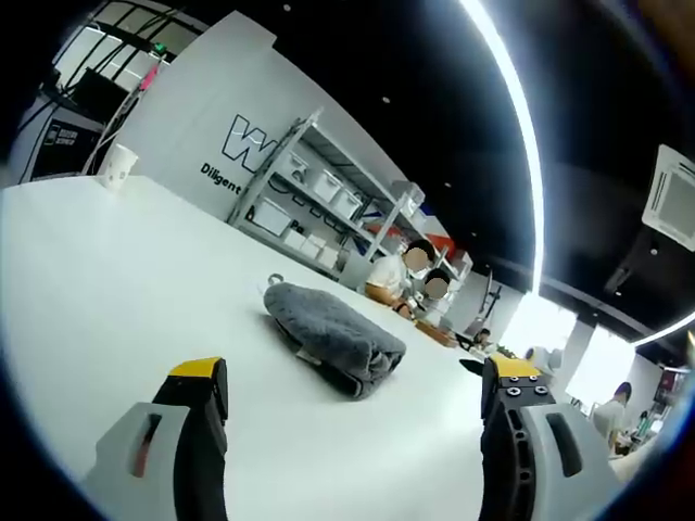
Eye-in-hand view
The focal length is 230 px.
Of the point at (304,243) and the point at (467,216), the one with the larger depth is the point at (467,216).
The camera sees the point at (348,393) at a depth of 0.2 m.
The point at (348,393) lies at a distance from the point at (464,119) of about 2.7 m.
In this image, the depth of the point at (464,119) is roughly 1.9 m.
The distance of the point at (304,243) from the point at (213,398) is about 2.6 m.
